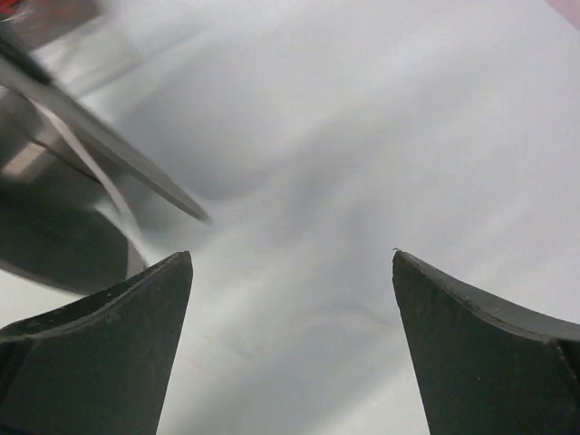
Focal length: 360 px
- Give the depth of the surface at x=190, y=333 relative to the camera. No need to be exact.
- 304 millimeters.
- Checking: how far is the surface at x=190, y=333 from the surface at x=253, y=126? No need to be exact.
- 200 millimeters.
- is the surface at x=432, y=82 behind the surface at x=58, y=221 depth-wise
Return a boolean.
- True
